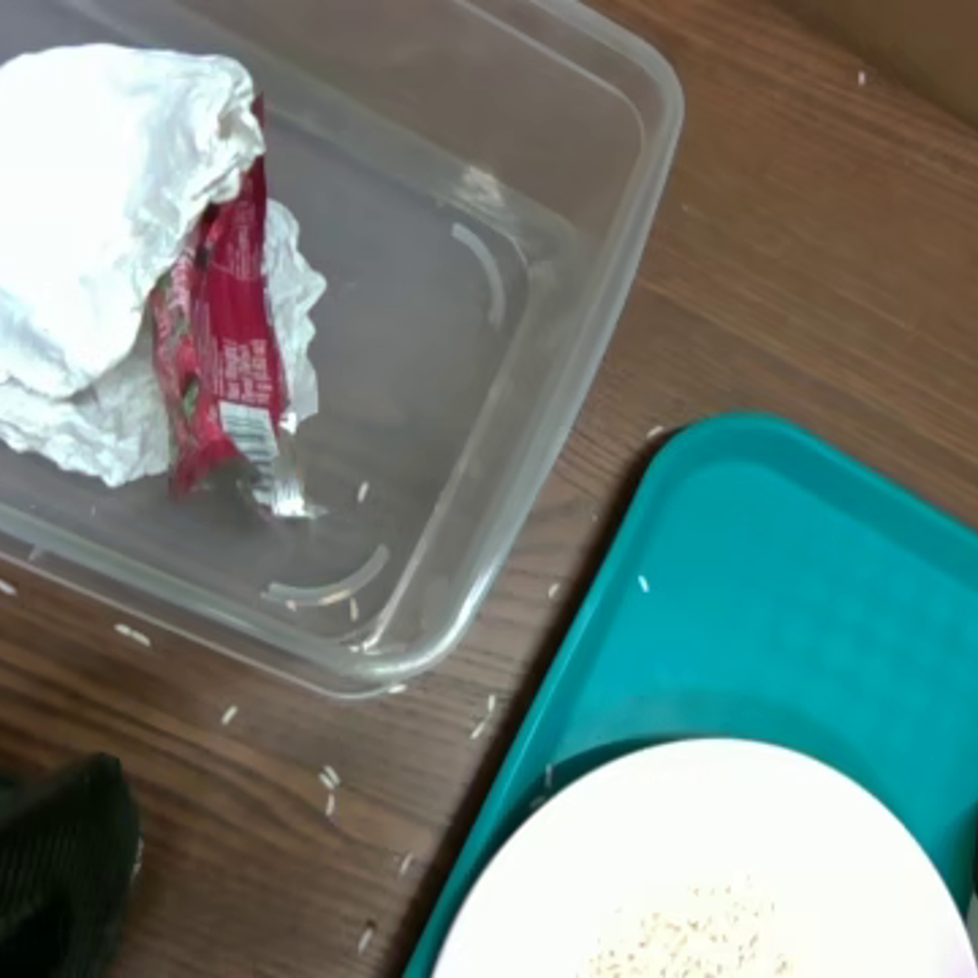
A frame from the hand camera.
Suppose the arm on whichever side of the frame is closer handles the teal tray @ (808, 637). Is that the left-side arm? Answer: No
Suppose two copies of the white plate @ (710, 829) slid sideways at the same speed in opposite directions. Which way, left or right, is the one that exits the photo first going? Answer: Right
